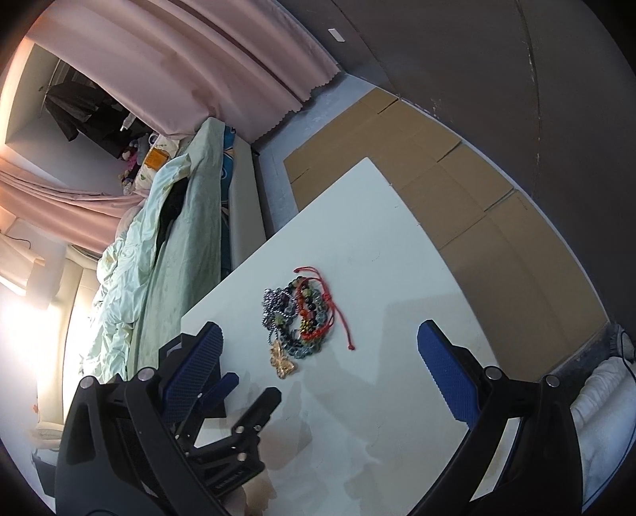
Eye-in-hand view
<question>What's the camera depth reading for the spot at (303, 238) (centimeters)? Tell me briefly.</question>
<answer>In camera coordinates, the spot at (303, 238) has a depth of 28.5 cm.</answer>
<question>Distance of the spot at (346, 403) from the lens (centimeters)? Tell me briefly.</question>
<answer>The depth of the spot at (346, 403) is 17.9 cm.</answer>
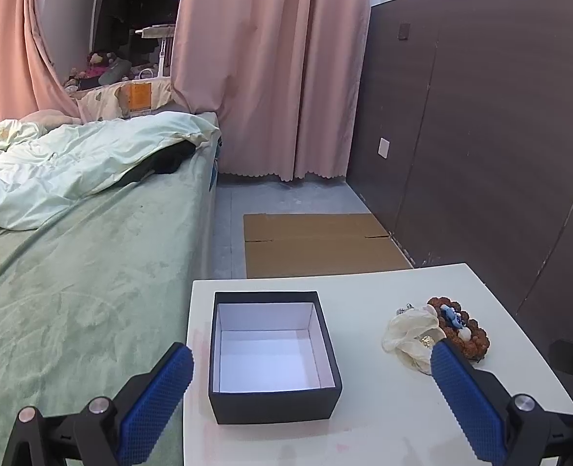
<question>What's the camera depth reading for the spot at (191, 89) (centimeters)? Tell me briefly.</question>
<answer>In camera coordinates, the spot at (191, 89) has a depth of 135.1 cm.</answer>
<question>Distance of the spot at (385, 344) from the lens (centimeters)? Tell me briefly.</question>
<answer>The depth of the spot at (385, 344) is 31.3 cm.</answer>
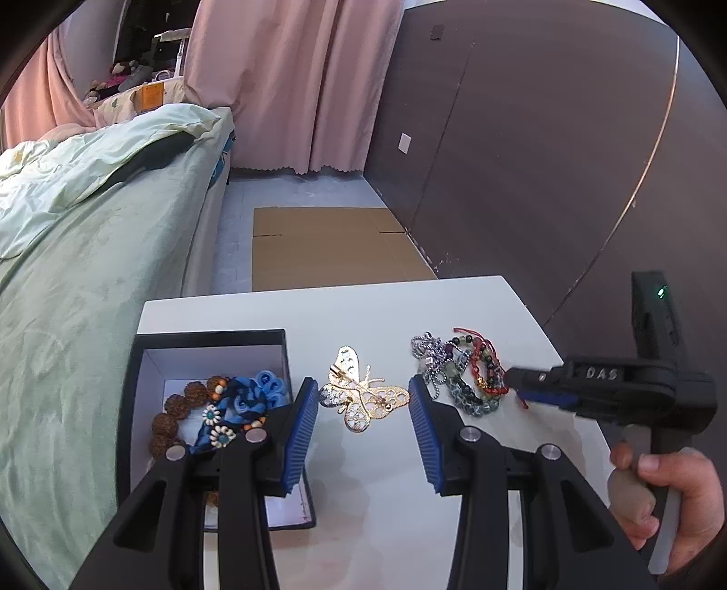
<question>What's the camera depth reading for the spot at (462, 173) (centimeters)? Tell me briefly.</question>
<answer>In camera coordinates, the spot at (462, 173) has a depth of 86.2 cm.</answer>
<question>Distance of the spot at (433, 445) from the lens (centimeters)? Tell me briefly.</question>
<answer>The depth of the spot at (433, 445) is 7.6 cm.</answer>
